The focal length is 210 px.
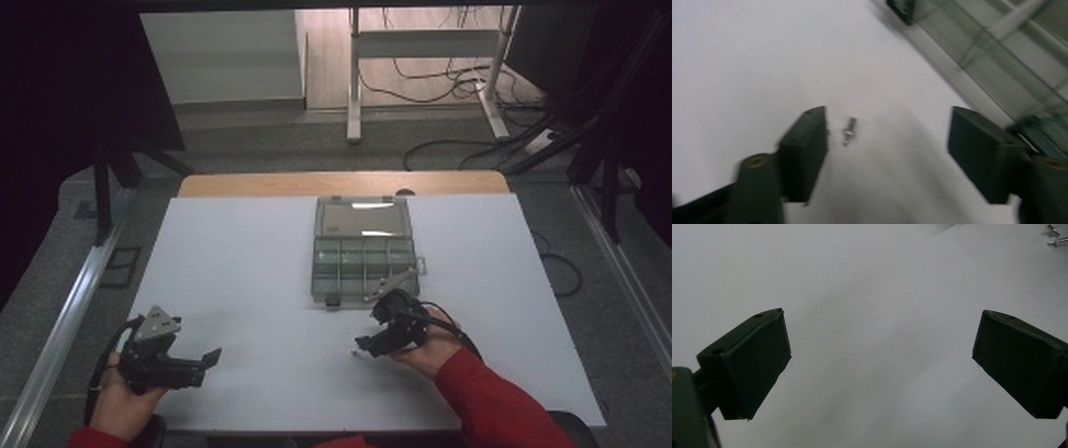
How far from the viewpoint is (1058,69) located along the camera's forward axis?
0.438ft

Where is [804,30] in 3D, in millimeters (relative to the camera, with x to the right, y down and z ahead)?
(-51, -63, 158)

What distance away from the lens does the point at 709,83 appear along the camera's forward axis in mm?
153

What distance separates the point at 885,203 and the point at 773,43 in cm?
14.1

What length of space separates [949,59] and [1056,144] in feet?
0.252

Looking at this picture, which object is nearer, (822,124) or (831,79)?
(822,124)

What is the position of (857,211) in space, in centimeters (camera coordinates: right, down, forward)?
(-0.8, 5.9, 12.1)

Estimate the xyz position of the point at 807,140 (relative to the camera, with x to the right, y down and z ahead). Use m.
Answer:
(-0.021, 0.010, 0.069)

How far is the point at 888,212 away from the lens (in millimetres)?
120

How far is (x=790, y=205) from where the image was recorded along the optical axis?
12.4 cm

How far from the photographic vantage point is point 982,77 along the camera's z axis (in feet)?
0.411

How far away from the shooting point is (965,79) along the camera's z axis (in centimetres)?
13.8

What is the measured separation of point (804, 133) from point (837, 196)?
69 mm

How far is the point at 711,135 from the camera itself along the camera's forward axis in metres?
0.141

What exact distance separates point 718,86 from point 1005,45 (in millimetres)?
208

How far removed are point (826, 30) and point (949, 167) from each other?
0.131 meters

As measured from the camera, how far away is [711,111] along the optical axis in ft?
0.480

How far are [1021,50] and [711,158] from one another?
8.75 inches

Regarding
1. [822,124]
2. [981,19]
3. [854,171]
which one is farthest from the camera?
[981,19]

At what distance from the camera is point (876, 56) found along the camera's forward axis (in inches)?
5.80

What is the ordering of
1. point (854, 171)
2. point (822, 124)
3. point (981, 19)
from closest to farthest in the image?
point (822, 124)
point (854, 171)
point (981, 19)

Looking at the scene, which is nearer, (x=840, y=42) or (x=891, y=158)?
(x=891, y=158)

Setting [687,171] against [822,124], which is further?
[687,171]
